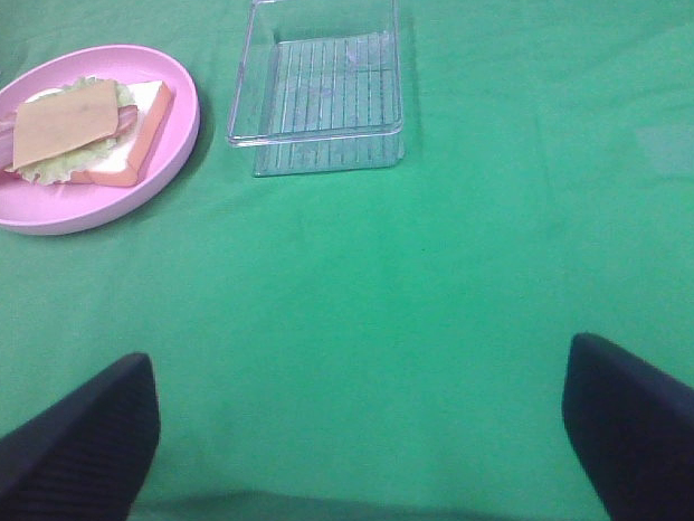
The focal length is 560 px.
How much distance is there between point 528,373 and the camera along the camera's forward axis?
334 mm

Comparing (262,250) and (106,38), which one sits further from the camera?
(106,38)

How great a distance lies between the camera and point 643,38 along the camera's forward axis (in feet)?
1.556

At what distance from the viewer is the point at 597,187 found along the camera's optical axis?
1.305 ft

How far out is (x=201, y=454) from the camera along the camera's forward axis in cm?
33.5

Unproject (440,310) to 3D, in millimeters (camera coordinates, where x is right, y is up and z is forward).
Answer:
(61, -32, 363)

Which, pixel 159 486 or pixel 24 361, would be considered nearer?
pixel 159 486

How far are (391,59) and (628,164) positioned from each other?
0.221m

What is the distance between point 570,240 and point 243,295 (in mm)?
226

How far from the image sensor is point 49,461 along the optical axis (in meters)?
0.083

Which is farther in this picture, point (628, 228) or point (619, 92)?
point (619, 92)

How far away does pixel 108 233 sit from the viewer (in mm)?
434

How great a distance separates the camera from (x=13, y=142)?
0.461 m

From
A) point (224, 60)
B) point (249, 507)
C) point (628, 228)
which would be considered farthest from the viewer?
point (224, 60)

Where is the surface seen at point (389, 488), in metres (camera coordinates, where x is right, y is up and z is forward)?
(0.023, -0.123, 0.311)

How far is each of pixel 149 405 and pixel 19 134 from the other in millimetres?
438

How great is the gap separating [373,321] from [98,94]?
0.314 metres

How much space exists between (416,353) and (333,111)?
0.229 metres

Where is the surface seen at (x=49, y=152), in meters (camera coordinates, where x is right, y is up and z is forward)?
(-0.237, 0.086, 0.448)

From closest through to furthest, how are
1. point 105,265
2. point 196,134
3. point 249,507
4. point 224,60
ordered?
1. point 249,507
2. point 105,265
3. point 196,134
4. point 224,60

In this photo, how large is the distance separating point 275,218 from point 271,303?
0.237ft

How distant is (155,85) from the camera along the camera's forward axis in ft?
1.594

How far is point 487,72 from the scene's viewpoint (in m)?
0.477
